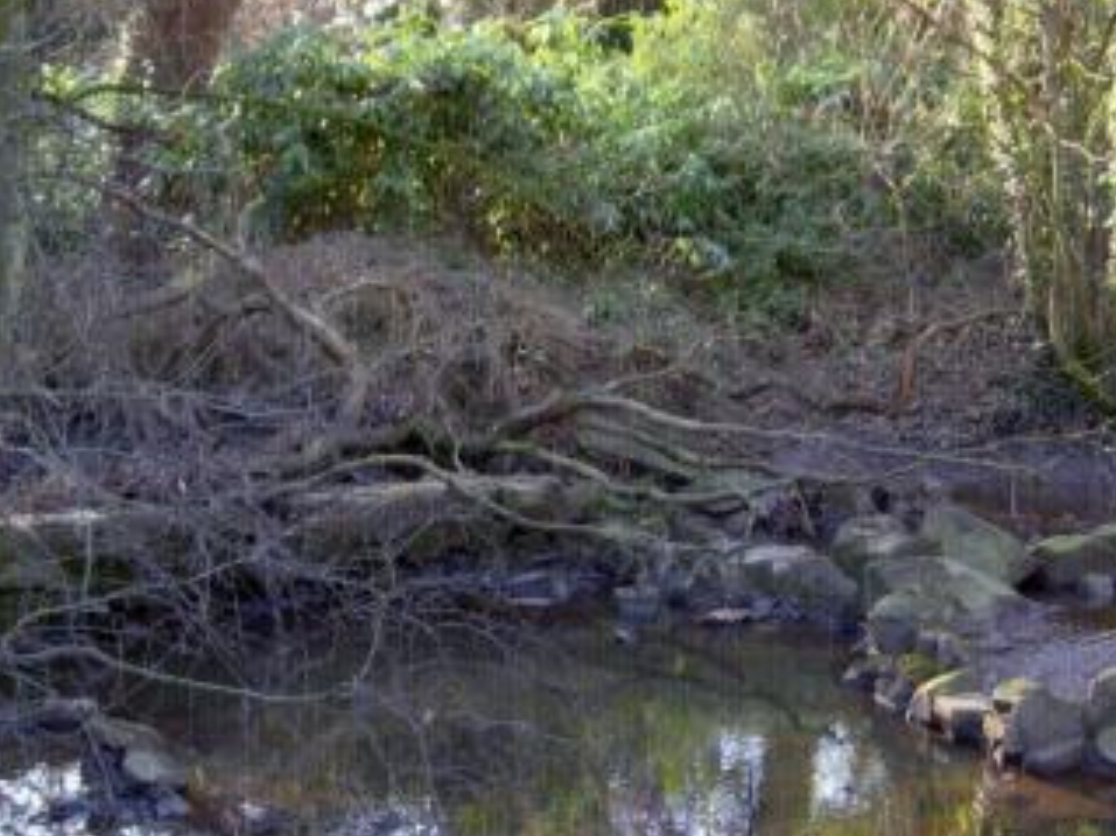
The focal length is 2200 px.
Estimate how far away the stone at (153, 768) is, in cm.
991.4
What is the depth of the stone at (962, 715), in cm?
1143.0
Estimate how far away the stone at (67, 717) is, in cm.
984.0
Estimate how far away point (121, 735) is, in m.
10.17
